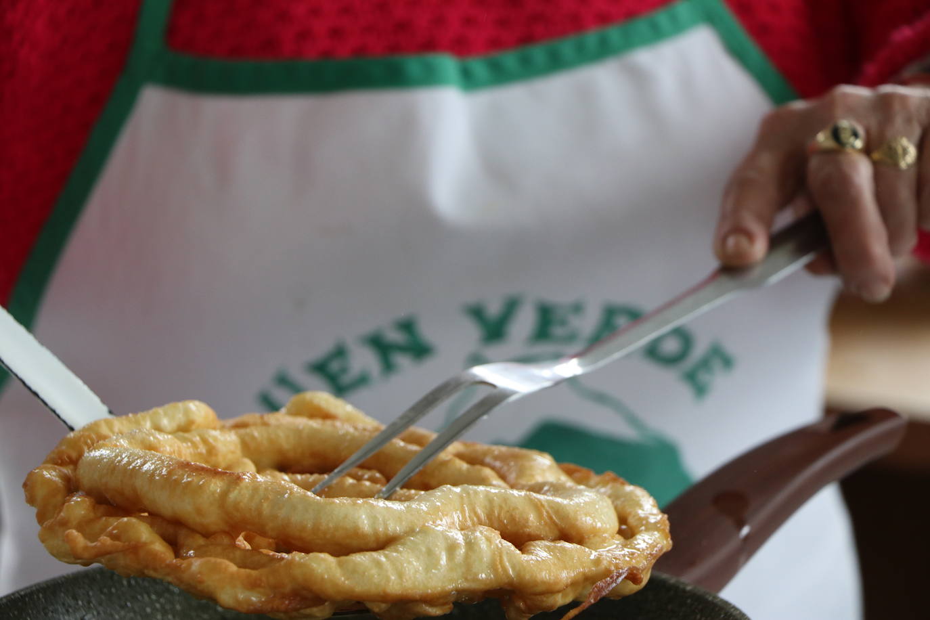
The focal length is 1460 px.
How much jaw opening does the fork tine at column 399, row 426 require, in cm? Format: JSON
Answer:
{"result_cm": 0.5}
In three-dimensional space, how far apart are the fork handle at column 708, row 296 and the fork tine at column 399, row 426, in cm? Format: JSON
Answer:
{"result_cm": 20.8}
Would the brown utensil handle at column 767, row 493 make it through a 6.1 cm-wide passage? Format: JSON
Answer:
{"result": true}
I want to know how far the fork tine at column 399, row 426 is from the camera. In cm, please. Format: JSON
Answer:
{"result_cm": 52.5}
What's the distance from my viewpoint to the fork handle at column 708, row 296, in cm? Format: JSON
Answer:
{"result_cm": 67.5}
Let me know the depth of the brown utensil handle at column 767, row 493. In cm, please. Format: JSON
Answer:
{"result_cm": 60.6}
